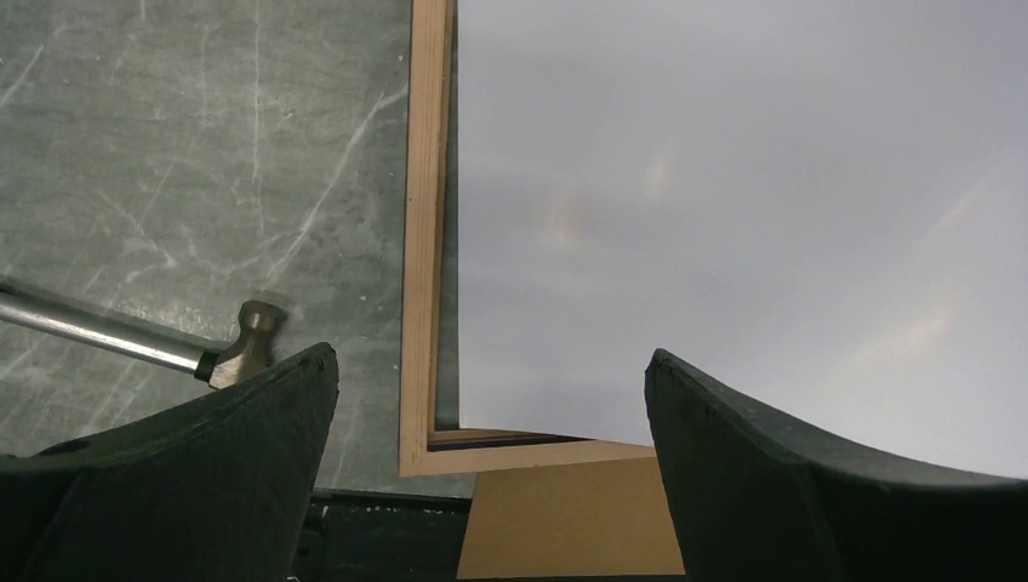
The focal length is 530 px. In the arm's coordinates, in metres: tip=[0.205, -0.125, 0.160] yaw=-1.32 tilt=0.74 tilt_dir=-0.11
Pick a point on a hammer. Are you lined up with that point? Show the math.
Hammer: pixel (220, 369)
Where the gripper would land if lowered straight down: (424, 278)
Offset right in the picture ~ -0.101 m
Offset up in the picture ~ -0.043 m
Picture right, in the arm's axes = (cos(yaw), sin(yaw)) = (cos(-1.32), sin(-1.32)) = (0.248, -0.969)
Picture up, in the arm's axes = (-sin(yaw), cos(yaw)) = (0.969, 0.248)
Move = offset right * picture right + offset up * picture up = -0.101 * (0.248, -0.969) + (-0.043) * (0.969, 0.248) = (-0.067, 0.087) m
Goal = tip + move = (0.205, -0.125) + (-0.067, 0.087) = (0.138, -0.038) m
Length of the move = sqrt((-0.067)**2 + 0.087**2) = 0.110 m
Lined up (within 0.02 m)? 0.110 >= 0.02, so no
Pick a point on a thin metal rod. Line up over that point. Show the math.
Thin metal rod: pixel (51, 318)
Where the gripper would land if lowered straight down: (424, 278)
Offset right in the picture ~ -0.170 m
Offset up in the picture ~ -0.014 m
Picture right, in the arm's axes = (cos(yaw), sin(yaw)) = (cos(-1.32), sin(-1.32)) = (0.248, -0.969)
Picture up, in the arm's axes = (-sin(yaw), cos(yaw)) = (0.969, 0.248)
Move = offset right * picture right + offset up * picture up = -0.170 * (0.248, -0.969) + (-0.014) * (0.969, 0.248) = (-0.056, 0.161) m
Goal = tip + move = (0.205, -0.125) + (-0.056, 0.161) = (0.149, 0.036) m
Length of the move = sqrt((-0.056)**2 + 0.161**2) = 0.170 m
Lined up before the move (within 0.02 m)? 0.170 >= 0.02, so no
